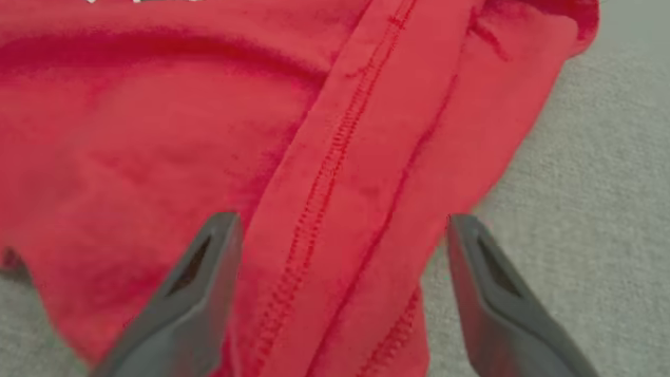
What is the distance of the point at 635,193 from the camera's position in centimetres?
19.6

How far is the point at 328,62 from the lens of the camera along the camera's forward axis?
0.189 metres

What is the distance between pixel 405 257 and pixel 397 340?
2.3 centimetres

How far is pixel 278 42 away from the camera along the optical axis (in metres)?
0.185

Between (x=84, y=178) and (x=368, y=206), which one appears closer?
(x=84, y=178)

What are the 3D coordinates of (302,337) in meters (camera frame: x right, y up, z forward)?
(-0.008, -0.035, 0.124)

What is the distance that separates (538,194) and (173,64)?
133 mm

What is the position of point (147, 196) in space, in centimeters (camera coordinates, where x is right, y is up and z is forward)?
(-4.8, -0.2, 13.2)

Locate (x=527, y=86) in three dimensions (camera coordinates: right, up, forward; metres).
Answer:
(0.077, 0.041, 0.211)

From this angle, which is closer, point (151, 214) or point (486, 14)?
point (151, 214)

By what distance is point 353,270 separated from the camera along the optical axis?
0.459 ft

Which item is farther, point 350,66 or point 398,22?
point 398,22

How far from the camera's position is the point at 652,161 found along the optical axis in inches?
8.38

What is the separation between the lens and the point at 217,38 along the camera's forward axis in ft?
0.583

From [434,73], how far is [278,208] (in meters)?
0.090

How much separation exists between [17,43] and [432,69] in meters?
0.140

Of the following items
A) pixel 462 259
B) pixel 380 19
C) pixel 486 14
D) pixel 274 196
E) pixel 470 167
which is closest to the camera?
pixel 462 259

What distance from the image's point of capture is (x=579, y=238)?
17.5 centimetres

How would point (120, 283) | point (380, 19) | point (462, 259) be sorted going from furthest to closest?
point (380, 19)
point (120, 283)
point (462, 259)

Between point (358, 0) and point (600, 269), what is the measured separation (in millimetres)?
135

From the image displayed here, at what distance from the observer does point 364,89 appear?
180 millimetres

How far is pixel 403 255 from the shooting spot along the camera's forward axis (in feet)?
0.481
